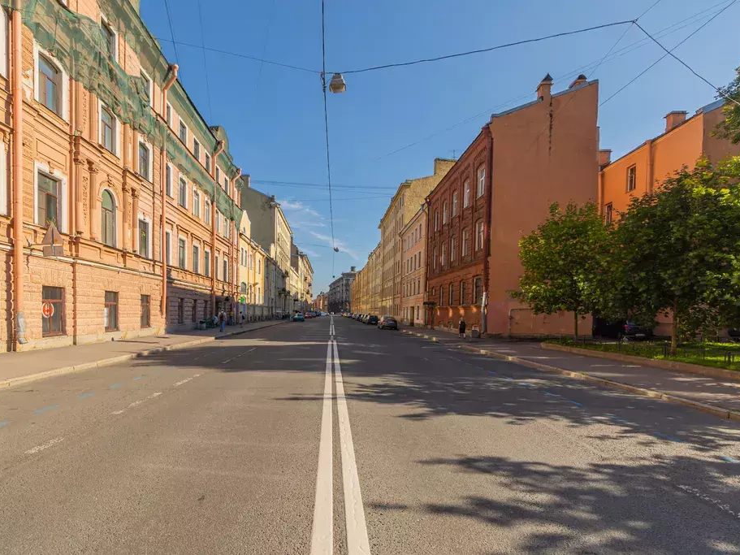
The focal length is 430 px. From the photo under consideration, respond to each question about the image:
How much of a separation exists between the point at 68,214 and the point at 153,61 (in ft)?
38.1

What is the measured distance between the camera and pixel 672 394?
29.0 ft

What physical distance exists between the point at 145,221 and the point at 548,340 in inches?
957

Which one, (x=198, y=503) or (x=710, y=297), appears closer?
(x=198, y=503)

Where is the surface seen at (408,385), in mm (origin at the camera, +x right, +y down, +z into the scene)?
(836, 2335, 9340)

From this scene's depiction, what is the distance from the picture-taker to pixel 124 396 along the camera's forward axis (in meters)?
7.75

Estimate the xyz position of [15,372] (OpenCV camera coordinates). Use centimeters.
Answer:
(-824, 221, 971)

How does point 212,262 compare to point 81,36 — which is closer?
point 81,36

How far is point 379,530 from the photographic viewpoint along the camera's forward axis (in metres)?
3.20

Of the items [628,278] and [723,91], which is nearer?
[628,278]

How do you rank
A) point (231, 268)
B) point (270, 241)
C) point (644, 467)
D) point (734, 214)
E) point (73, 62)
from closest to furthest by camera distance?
1. point (644, 467)
2. point (734, 214)
3. point (73, 62)
4. point (231, 268)
5. point (270, 241)

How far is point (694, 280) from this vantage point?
13098mm

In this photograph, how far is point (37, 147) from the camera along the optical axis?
47.1 feet

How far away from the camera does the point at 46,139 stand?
14808mm

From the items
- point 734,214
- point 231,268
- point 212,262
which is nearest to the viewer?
point 734,214

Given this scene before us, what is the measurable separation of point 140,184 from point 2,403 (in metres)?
17.1

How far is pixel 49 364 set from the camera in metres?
11.1

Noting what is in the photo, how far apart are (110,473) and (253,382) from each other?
5.33 meters

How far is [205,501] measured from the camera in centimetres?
357

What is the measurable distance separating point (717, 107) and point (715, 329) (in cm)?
1780

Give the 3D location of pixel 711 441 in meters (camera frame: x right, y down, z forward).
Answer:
(4.53, 2.18, 5.88)

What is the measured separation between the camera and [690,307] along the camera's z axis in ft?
46.6

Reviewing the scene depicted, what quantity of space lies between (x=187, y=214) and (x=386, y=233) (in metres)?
49.6
